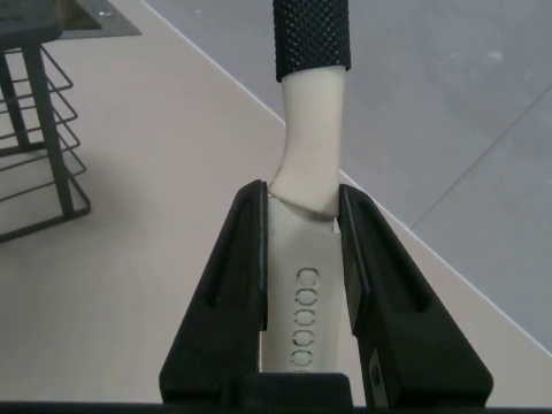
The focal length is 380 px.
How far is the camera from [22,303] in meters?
0.357

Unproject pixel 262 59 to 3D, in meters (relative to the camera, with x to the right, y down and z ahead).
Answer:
(-0.023, -0.257, 0.650)

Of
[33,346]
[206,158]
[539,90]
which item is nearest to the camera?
[33,346]

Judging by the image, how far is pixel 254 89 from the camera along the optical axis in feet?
2.233

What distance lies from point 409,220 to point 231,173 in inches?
11.03

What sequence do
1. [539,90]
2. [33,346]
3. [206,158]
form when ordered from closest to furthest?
[33,346]
[539,90]
[206,158]

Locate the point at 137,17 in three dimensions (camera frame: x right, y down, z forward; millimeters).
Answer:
(-288, -393, 772)

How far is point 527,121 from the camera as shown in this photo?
0.444 meters

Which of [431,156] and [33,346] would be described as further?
[431,156]

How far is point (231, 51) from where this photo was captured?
0.687 metres

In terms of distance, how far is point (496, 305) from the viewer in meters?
0.528

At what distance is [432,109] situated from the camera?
0.504 metres

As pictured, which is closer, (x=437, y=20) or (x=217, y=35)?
(x=437, y=20)

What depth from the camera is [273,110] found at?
67.1cm

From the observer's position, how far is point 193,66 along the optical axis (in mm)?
720

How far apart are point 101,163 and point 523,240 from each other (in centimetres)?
57.3

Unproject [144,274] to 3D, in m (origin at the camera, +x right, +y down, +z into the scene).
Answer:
(-0.152, 0.078, 0.433)

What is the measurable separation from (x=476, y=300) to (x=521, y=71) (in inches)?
12.05

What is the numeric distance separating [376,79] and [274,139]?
0.192 meters

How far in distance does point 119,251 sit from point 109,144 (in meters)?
0.191

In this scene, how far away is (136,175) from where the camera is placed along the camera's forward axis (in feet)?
1.737

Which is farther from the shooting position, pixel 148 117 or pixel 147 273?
pixel 148 117

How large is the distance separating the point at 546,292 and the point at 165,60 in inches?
28.26
